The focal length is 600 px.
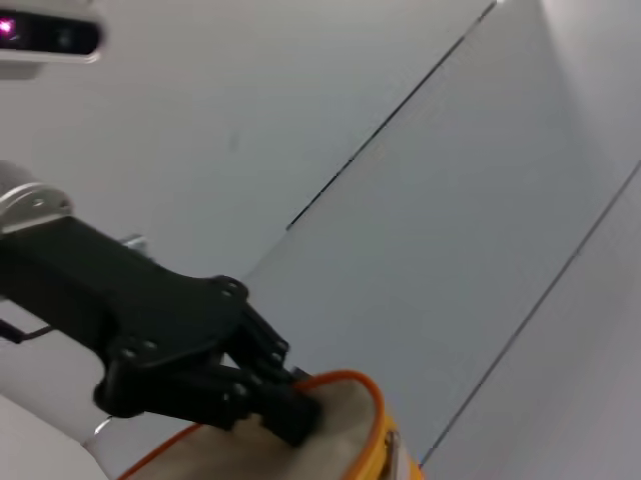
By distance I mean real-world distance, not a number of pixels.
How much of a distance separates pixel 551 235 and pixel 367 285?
243mm

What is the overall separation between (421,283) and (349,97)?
13.92 inches

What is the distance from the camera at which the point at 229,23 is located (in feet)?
2.673

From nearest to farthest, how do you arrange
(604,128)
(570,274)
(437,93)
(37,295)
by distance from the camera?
(37,295), (570,274), (604,128), (437,93)

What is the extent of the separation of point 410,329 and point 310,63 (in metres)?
0.429

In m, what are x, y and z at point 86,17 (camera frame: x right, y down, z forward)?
(-0.104, -0.097, 0.264)

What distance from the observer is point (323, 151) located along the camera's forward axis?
978 millimetres

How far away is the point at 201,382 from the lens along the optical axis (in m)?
0.197

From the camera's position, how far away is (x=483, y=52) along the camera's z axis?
1.029 metres

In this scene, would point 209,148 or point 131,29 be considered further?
point 209,148

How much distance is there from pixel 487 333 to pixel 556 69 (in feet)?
1.516

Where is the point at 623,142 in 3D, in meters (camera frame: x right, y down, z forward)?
(0.382, -0.128, 0.789)

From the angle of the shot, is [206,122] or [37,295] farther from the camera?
[206,122]

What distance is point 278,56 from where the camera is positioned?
876 millimetres

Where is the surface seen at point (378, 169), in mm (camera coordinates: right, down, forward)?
(81, -115, 966)

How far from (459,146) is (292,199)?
27.1 centimetres

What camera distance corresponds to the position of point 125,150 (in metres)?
0.782

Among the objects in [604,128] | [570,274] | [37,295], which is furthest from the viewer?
[604,128]

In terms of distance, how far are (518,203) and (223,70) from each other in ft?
1.421

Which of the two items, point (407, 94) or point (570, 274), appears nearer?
point (570, 274)

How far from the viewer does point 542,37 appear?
0.988 metres

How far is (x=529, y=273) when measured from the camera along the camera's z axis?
2.373 ft

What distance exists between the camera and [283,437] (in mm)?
202
